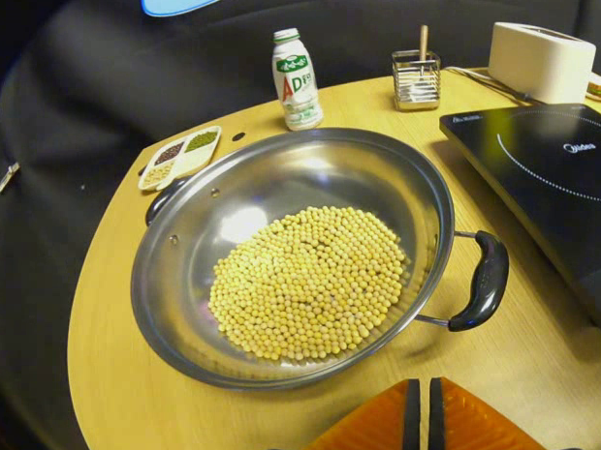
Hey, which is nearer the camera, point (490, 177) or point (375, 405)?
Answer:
point (375, 405)
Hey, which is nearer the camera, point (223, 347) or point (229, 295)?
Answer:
point (223, 347)
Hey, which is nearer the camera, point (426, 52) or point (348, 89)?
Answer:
point (426, 52)
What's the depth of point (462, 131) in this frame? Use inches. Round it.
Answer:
12
